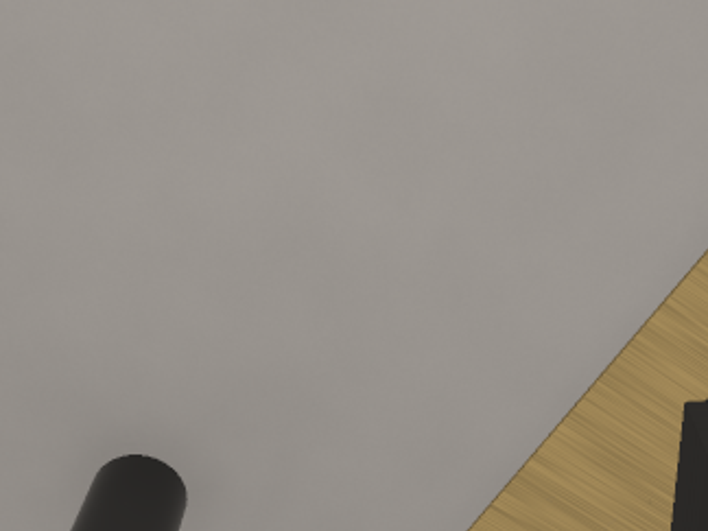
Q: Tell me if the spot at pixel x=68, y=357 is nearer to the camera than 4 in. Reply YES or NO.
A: NO
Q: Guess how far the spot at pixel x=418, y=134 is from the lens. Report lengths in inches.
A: The spot at pixel x=418, y=134 is at a depth of 8.5 in.
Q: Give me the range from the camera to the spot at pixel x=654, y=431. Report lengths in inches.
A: Along the camera's viewing axis, the spot at pixel x=654, y=431 is 9.4 in out.
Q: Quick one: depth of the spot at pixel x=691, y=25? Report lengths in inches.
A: The spot at pixel x=691, y=25 lies at roughly 8.1 in from the camera.
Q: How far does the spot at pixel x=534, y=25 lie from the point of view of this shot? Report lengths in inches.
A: From the look of it, the spot at pixel x=534, y=25 is 8.2 in from the camera.
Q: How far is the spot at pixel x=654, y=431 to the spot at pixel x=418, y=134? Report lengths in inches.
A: The Euclidean distance from the spot at pixel x=654, y=431 to the spot at pixel x=418, y=134 measures 3.3 in.
